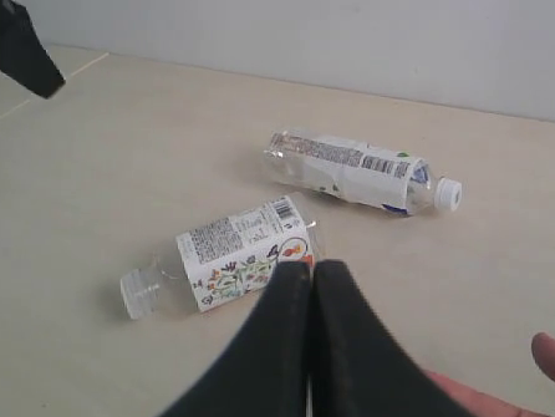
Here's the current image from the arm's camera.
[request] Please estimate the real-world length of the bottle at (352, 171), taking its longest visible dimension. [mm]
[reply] About 214 millimeters.
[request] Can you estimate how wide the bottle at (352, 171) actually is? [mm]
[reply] About 58 millimeters.
